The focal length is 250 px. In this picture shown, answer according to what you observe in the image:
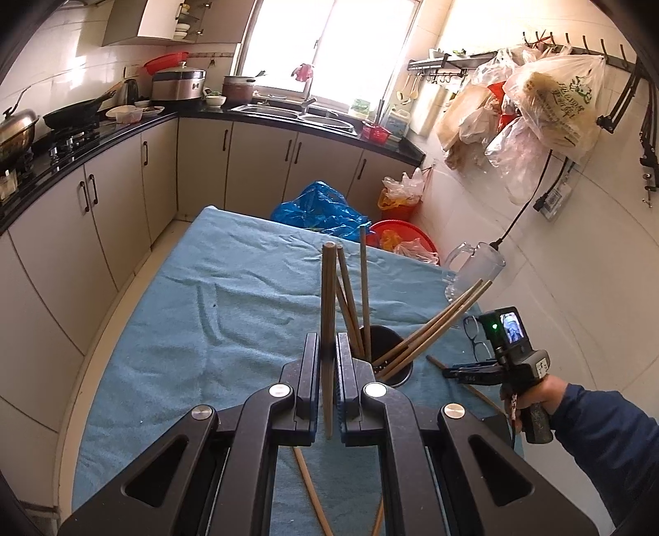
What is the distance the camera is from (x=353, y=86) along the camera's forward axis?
1.48 metres

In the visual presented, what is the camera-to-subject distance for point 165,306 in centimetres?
32.6

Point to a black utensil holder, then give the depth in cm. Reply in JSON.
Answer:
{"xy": [387, 338], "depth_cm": 29.6}

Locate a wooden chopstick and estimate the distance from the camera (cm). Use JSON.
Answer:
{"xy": [328, 313], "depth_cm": 12.9}

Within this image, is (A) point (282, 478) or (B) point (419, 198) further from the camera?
(B) point (419, 198)

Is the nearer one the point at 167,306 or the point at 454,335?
the point at 167,306

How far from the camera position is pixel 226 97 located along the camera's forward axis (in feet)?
4.12

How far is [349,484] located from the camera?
8.95 inches

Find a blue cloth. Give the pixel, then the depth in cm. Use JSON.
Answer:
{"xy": [206, 313], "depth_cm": 34.5}

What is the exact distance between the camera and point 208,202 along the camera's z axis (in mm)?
1459

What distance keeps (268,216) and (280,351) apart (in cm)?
133.0

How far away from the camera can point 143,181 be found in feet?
3.17

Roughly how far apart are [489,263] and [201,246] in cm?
58.1

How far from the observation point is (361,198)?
1.45 meters

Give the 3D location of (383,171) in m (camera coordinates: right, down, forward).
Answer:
(0.317, -0.585, 1.333)

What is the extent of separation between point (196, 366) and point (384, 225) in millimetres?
846

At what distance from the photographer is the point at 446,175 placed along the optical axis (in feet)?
3.32

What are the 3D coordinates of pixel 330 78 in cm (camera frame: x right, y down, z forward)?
(2.0, -141.9, 143.5)

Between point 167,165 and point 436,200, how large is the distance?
147.0 cm

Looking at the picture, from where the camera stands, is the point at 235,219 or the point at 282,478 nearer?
the point at 282,478
